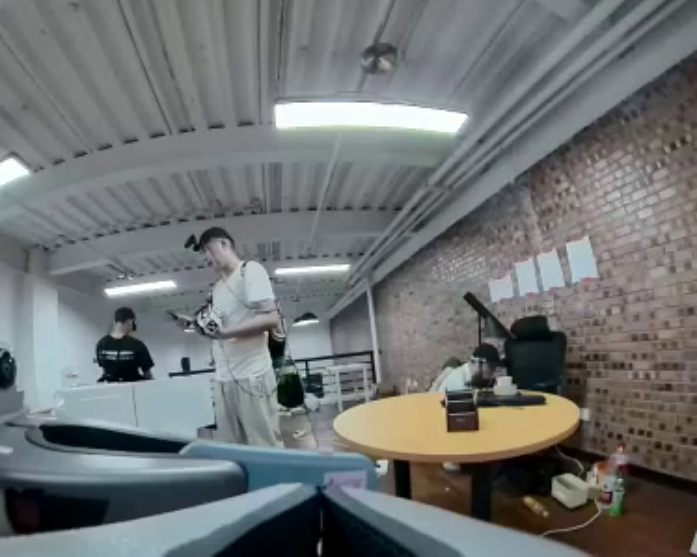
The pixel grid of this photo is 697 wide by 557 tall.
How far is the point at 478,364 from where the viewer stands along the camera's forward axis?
1988 mm

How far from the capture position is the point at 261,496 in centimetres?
7.6

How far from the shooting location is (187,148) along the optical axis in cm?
212.6

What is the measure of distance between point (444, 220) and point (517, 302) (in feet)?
4.874

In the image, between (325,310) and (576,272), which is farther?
(325,310)

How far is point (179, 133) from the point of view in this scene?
2.156 m

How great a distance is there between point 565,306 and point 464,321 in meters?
1.335

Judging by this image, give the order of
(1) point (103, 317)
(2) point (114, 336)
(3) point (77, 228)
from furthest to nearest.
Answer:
1. (1) point (103, 317)
2. (3) point (77, 228)
3. (2) point (114, 336)

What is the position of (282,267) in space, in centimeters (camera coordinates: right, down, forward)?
(-102.3, -19.2, 435.5)

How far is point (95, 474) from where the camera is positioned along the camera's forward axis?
5.2cm

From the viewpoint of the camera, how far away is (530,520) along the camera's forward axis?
1.035 metres

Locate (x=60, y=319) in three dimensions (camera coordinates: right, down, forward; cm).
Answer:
(-450.2, 38.5, 313.6)

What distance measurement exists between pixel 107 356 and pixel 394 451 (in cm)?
232.1

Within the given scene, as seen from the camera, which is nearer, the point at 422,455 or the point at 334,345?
the point at 422,455

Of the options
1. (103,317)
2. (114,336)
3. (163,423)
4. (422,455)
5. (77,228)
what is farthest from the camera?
(103,317)

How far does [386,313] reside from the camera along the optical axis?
5436 millimetres

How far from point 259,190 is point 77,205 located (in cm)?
218.3

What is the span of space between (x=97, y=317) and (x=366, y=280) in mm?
5174

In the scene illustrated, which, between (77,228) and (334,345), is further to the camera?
(334,345)

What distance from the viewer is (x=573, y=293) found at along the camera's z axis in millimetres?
1906

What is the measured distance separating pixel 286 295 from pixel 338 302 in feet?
3.297

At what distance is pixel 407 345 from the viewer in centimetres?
462.7

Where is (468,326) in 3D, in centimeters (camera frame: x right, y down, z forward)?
(140.3, 52.1, 314.2)
